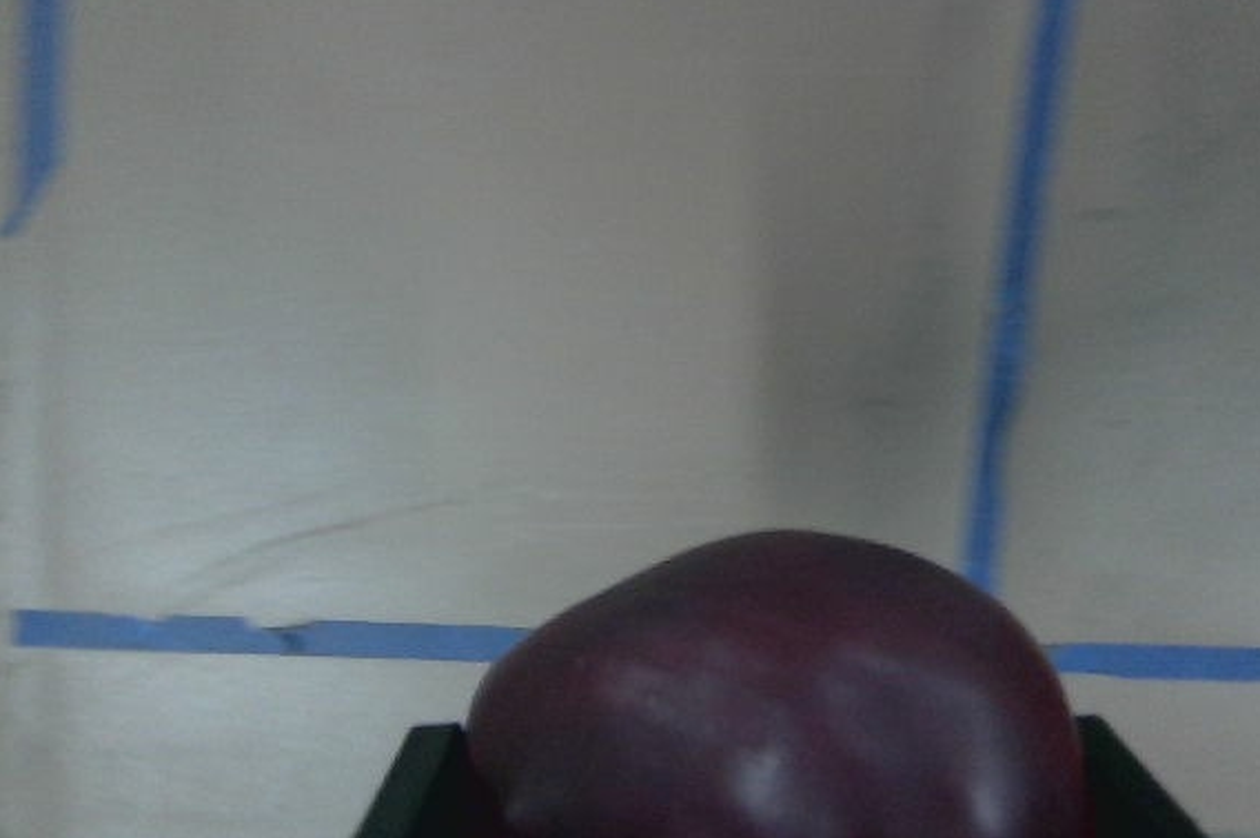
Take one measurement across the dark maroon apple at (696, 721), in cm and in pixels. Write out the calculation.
True span ≈ 8.0 cm
Opposite edges: (469, 721), (1072, 721)
Span in pixels = 1072 − 469 = 603 px
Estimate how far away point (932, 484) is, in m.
0.270
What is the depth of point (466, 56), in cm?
24.9
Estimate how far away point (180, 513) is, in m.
0.261
